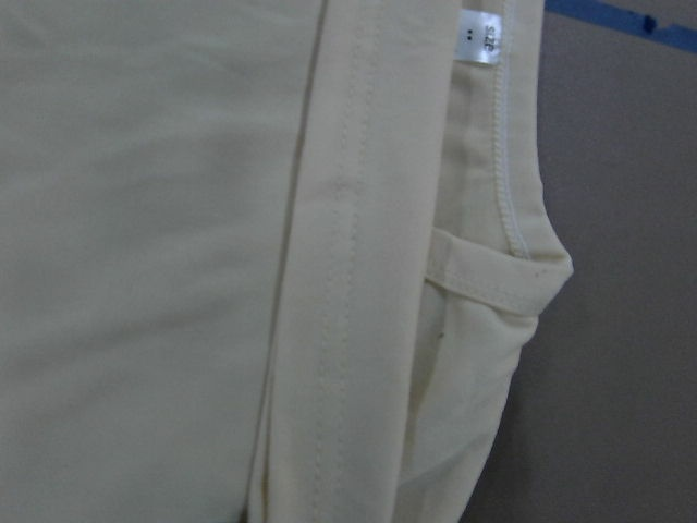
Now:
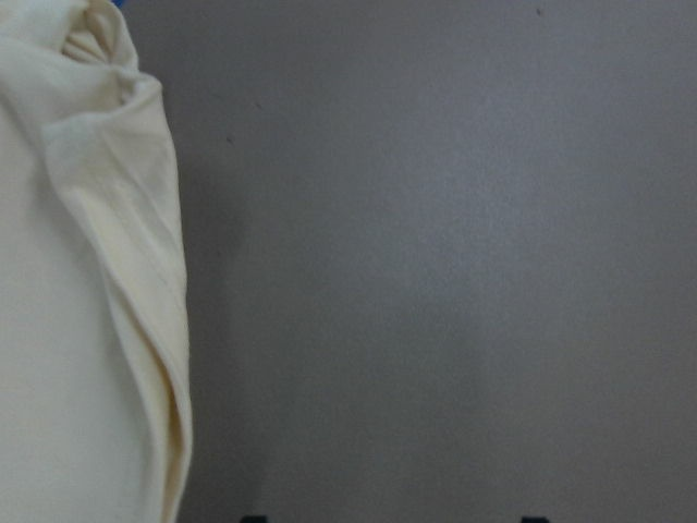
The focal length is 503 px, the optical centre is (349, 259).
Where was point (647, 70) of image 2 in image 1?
out of view
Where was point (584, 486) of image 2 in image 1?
out of view
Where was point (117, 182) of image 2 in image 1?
out of view
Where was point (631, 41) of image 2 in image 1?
out of view
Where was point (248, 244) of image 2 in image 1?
out of view
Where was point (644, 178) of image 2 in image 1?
out of view
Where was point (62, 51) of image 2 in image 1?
out of view
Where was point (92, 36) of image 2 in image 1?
out of view
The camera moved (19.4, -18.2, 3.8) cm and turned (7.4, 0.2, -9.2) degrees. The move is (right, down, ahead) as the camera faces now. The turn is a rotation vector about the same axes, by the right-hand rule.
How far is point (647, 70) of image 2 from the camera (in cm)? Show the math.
In image 1: out of view, so can't triangulate
Depth: about 26.7 cm
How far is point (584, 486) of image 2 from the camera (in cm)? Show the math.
In image 1: out of view, so can't triangulate
Depth: about 20.7 cm
